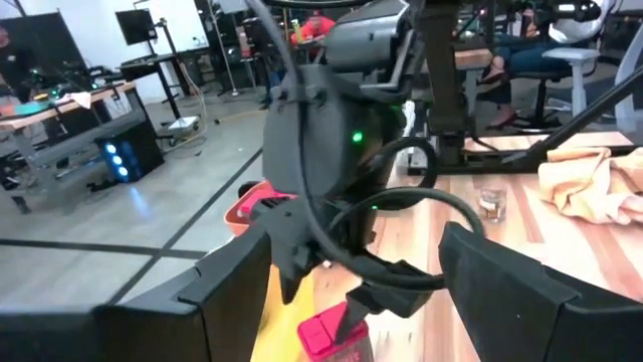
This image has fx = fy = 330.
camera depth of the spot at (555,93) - 2.33 metres
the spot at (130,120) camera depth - 3.57 metres
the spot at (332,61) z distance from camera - 0.26 metres
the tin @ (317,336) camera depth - 0.32 metres
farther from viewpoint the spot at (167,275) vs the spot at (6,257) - The spot at (6,257)
